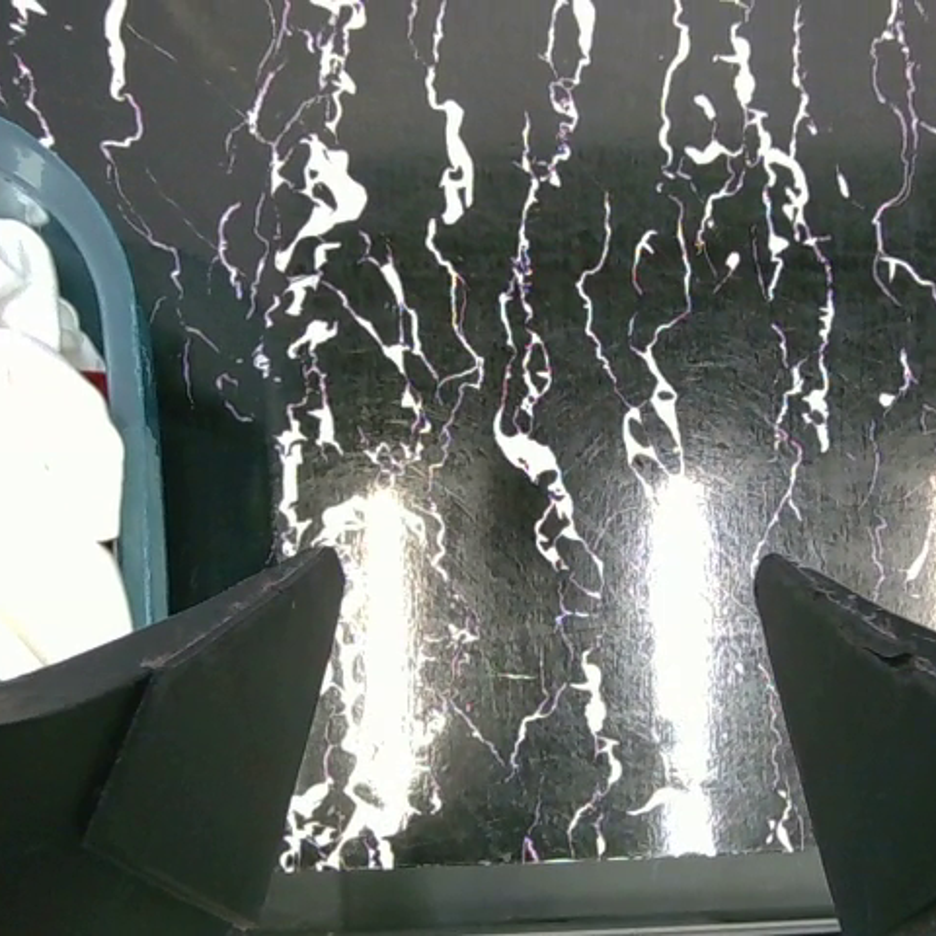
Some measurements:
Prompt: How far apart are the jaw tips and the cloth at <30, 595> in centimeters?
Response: 17.6 cm

